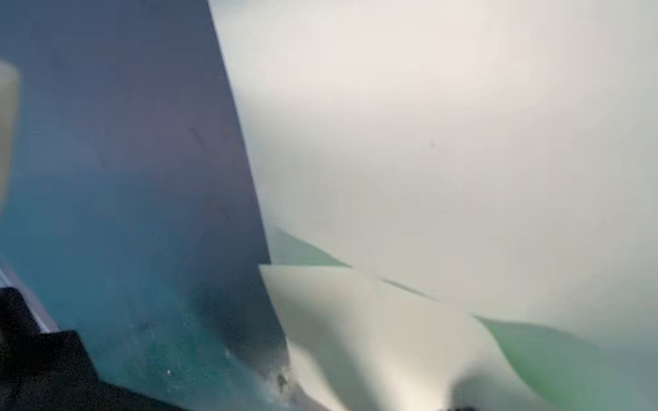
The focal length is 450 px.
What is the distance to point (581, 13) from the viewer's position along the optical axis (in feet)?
0.159

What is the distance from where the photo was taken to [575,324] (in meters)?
0.065

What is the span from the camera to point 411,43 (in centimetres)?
6.9

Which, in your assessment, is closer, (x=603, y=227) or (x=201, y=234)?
(x=603, y=227)

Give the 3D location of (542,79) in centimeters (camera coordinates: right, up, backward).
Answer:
(2.9, 1.6, -5.5)

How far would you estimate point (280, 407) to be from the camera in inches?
6.20

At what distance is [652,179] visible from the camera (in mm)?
50

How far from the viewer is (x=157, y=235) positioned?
0.617 feet

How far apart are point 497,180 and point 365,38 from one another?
0.102 feet

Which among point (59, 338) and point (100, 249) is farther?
point (100, 249)

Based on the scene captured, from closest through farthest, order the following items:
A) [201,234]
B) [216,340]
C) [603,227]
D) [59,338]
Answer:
[603,227] → [59,338] → [201,234] → [216,340]

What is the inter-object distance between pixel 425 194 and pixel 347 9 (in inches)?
1.27

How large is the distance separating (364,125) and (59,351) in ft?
0.301

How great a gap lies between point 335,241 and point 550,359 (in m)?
0.051

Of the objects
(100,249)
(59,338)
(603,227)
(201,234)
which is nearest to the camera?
(603,227)

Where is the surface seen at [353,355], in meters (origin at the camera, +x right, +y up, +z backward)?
(0.007, -0.034, -0.115)

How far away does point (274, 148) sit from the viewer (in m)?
0.110

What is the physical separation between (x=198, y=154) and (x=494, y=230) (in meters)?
0.095

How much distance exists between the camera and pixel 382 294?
0.323ft

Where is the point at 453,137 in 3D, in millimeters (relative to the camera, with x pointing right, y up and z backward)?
(20, 10, -70)

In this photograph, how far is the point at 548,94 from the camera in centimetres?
5.5

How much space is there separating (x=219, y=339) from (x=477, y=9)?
0.484ft

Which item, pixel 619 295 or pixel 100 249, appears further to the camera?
pixel 100 249
